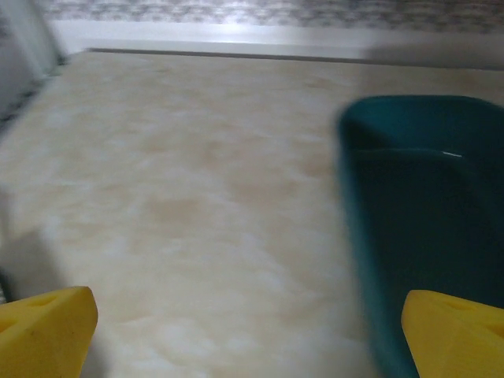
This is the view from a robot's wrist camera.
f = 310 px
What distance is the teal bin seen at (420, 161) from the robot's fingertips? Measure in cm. Around 28.8 cm
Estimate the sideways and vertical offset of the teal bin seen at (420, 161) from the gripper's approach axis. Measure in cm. Right: 17.4 cm, down: 3.8 cm
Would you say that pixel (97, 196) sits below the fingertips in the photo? No
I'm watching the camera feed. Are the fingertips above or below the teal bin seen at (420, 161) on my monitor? Below
